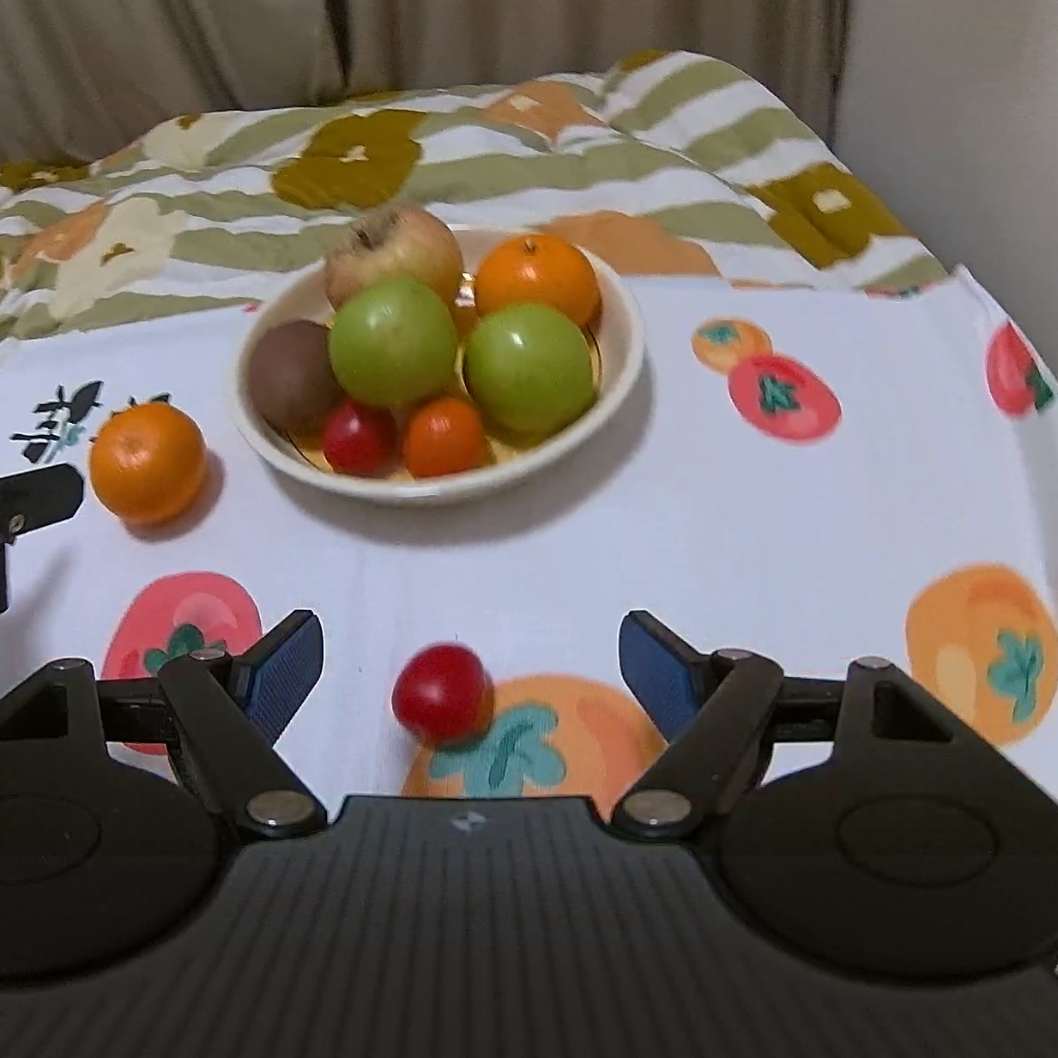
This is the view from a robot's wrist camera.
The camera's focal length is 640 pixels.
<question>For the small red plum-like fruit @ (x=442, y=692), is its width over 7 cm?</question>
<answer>no</answer>
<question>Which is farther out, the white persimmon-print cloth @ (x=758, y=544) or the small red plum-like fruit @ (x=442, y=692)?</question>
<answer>the white persimmon-print cloth</answer>
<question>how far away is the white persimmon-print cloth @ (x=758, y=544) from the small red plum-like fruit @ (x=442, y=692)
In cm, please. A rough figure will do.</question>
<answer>~14 cm</answer>
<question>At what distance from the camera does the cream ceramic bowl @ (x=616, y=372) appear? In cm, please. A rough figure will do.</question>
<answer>~28 cm</answer>
